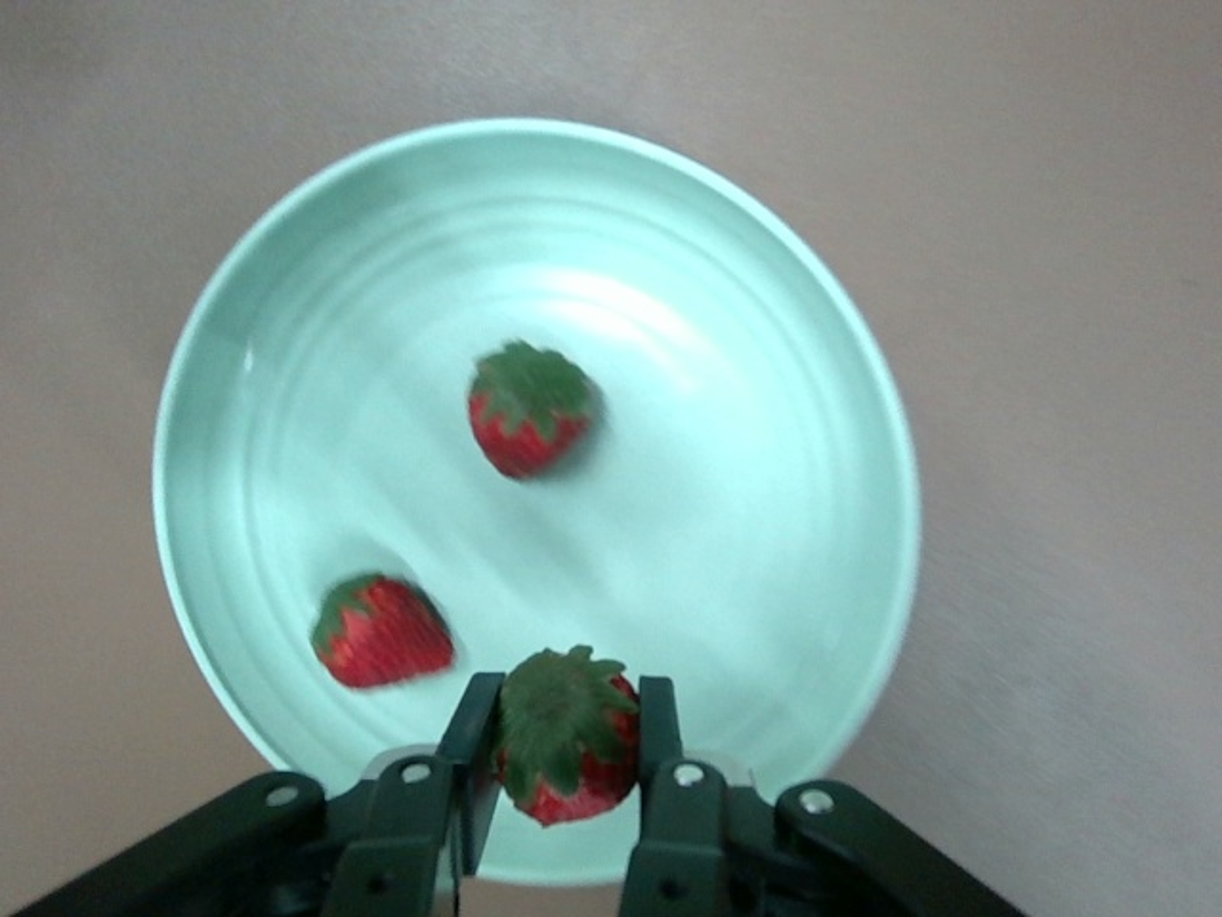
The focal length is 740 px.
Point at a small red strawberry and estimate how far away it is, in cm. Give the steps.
Position in the image: (379, 631)
Endpoints: (314, 646), (438, 613)
Span in the image = √((438 − 314)² + (646 − 613)²) = 128 px
Actual span ≈ 3.4 cm
Depth = focal length × actual span ÷ span in the image = 740 × 3.4 ÷ 128 = 19.7 cm
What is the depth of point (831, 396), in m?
0.185
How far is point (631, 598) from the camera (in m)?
0.208
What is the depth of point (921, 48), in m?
0.182
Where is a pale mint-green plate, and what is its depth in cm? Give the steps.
Position in the image: (722, 543)
Endpoints: (155, 454), (913, 460)
Span in the image = √((913 − 155)² + (460 − 454)²) = 758 px
Actual span ≈ 19.5 cm
Depth = focal length × actual span ÷ span in the image = 740 × 19.5 ÷ 758 = 19.0 cm
